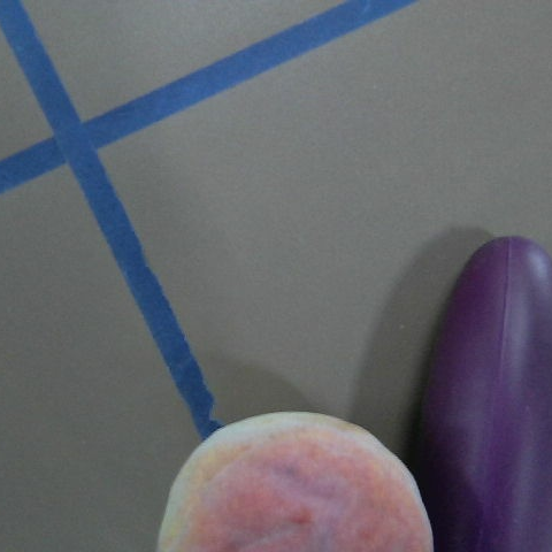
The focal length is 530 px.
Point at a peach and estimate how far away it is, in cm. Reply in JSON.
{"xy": [284, 482], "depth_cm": 12.4}
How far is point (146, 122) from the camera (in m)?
0.177
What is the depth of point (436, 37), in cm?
18.2
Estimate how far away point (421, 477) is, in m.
0.164
